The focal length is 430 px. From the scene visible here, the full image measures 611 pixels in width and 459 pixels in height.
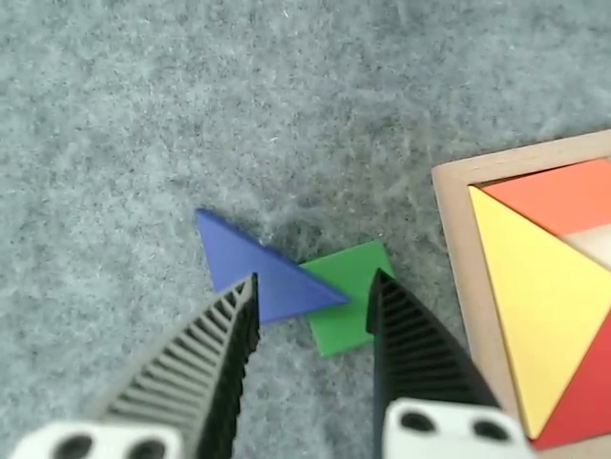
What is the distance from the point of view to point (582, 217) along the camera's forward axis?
0.542 feet

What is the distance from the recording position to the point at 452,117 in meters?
0.18

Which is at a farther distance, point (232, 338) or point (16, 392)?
point (16, 392)

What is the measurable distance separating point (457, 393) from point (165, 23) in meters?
0.17

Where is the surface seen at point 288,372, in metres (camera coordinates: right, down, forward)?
(-0.006, 0.056, 0.170)

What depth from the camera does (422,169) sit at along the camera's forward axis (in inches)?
6.90

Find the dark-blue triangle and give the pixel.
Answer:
[258,273]

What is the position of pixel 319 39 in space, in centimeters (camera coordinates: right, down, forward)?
(0.6, -7.9, 17.9)

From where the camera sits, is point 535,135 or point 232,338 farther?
point 535,135

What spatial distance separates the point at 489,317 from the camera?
16.3 cm

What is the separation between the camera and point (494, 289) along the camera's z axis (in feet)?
0.54

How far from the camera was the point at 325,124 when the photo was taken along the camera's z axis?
0.18 m

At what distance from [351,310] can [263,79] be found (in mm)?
99

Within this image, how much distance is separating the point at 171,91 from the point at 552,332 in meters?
0.18

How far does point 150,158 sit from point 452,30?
0.443 feet

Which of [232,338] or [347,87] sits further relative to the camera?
[347,87]

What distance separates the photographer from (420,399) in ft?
0.27

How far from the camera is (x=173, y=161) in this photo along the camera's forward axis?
6.91 inches
